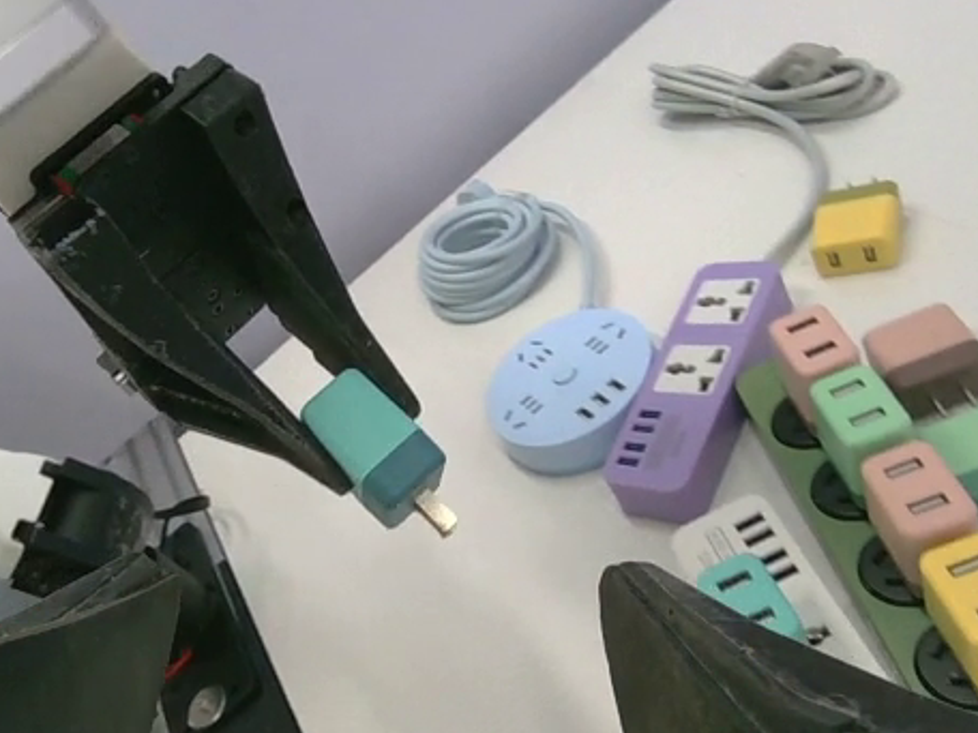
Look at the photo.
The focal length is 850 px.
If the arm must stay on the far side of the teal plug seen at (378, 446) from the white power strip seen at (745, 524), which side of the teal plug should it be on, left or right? left
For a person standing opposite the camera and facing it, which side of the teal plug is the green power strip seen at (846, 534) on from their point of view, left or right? left
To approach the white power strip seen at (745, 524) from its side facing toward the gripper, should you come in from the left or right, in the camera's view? left
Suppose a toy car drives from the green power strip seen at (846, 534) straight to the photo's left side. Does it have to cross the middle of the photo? yes
